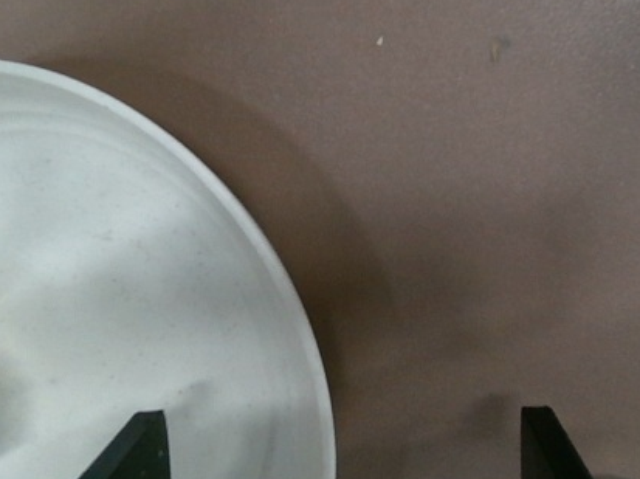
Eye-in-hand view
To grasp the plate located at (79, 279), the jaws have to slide left.
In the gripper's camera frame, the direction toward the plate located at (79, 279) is up.
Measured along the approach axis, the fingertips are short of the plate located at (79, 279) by 19 mm.
